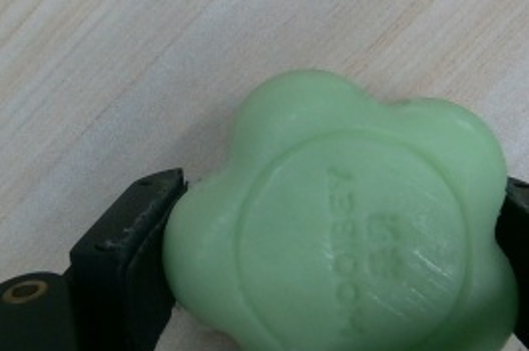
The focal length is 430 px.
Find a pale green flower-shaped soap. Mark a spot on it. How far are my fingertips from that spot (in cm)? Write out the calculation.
Where the fingertips would meet: at (328, 196), depth ≈ 11.2 cm
Pale green flower-shaped soap: at (334, 260), depth ≈ 6.7 cm
Forward = object depth − fingertip depth = 6.7 − 11.2 = -4.5 cm
Right of the fingertips ≈ -0.3 cm
Down from the fingertips ≈ 0.7 cm
Distance = √(forward² + right² + down²) = √((-4.5)² + (-0.3)² + 0.7²) = 4.6 cm
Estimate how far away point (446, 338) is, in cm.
6.9
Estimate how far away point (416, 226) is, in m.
0.068
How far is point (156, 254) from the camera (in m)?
0.075
